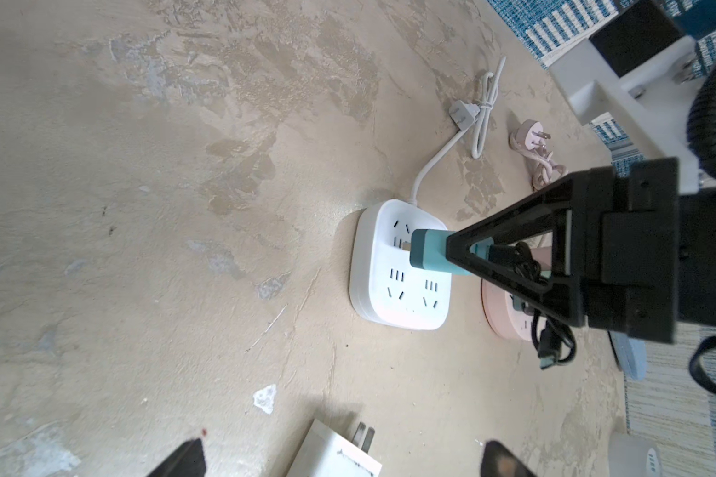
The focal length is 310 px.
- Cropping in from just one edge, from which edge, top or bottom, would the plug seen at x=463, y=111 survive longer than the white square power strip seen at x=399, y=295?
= bottom
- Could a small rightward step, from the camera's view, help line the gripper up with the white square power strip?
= yes
